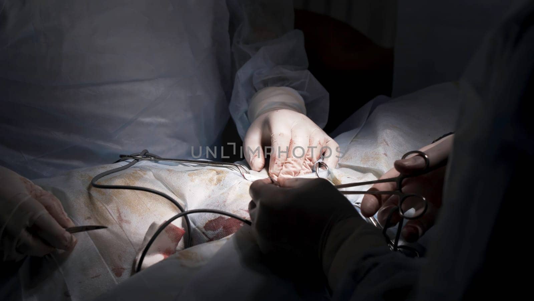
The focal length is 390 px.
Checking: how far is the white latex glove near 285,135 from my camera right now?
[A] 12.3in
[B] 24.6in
[B]
